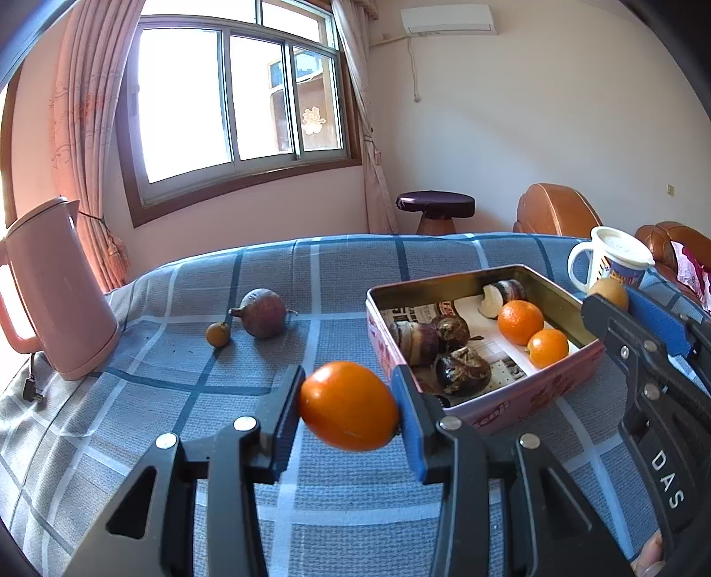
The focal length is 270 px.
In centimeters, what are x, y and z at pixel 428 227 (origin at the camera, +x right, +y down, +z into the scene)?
(59.9, -56.7, 190.6)

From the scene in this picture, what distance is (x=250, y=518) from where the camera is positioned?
0.144 feet

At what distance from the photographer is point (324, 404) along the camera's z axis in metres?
0.09

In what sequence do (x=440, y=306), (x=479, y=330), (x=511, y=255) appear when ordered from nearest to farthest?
(x=479, y=330), (x=440, y=306), (x=511, y=255)

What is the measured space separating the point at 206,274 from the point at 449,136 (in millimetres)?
2356

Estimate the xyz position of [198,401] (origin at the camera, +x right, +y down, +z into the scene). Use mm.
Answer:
(-131, 86, 203)

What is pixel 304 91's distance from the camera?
59.04 inches

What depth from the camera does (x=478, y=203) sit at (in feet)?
6.84

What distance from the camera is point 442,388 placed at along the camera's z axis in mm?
185

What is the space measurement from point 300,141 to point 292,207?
484mm

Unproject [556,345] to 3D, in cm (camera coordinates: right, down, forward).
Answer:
(17.3, 3.4, 17.5)

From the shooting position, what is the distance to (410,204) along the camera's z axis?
1794 millimetres

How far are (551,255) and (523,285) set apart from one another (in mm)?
89

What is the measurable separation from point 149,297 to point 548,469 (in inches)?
17.76

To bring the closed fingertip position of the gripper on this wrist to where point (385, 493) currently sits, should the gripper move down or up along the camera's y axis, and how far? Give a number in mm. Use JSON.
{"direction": "down", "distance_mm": 77}

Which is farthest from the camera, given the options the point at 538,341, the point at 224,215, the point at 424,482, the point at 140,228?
the point at 224,215

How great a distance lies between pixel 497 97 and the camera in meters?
1.49

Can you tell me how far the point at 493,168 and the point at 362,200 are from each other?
1195mm

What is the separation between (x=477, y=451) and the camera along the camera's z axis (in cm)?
6.2

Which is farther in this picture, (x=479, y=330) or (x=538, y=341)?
(x=479, y=330)

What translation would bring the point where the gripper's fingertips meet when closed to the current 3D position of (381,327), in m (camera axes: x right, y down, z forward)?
(0.027, -0.017, 0.077)

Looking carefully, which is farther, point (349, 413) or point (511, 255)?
point (511, 255)

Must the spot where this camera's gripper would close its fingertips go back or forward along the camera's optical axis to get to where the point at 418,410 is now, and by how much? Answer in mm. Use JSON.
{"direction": "back", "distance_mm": 45}

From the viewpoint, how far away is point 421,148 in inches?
81.58

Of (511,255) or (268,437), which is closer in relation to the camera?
(268,437)

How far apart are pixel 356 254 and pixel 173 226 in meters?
1.02

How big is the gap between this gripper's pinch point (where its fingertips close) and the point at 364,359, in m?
0.11
